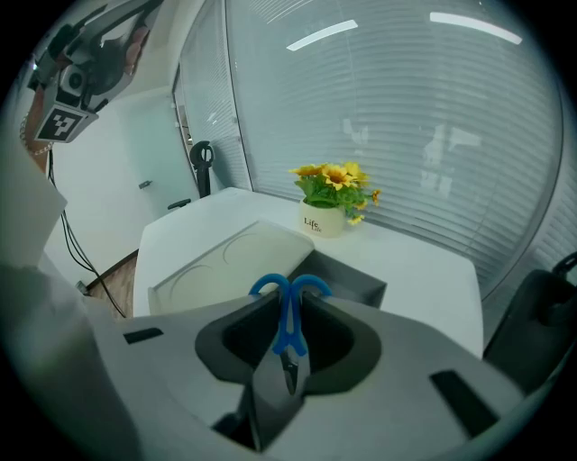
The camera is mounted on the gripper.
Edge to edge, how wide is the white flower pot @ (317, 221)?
6.5 centimetres
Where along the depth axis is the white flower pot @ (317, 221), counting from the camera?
30.6 centimetres
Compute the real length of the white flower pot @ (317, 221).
10.8 centimetres
